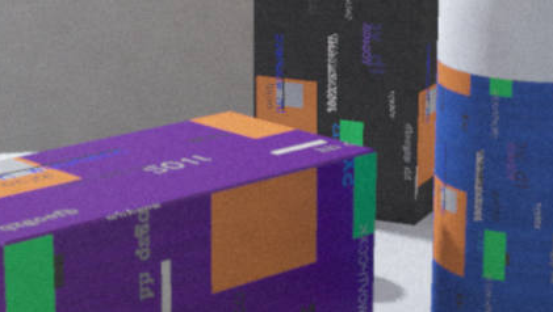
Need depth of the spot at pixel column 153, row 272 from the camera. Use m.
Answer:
0.44
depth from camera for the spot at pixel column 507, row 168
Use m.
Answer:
0.46
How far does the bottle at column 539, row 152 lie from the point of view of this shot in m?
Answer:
0.45
